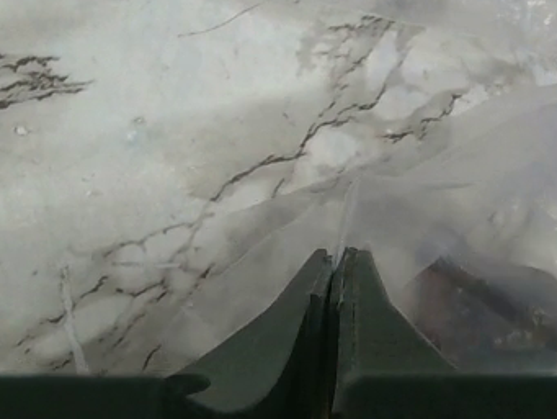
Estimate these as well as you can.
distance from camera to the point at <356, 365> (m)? Maybe 0.080 metres.
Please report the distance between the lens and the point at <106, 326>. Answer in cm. Close to 16.8 centimetres.
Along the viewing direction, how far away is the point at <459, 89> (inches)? Roughly 10.1 inches.
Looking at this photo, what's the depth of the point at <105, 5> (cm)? The point at <105, 5> sits about 18.0 centimetres away.
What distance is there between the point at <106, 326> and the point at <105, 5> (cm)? Straight line: 8.5 centimetres.
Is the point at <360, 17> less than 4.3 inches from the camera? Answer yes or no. No.
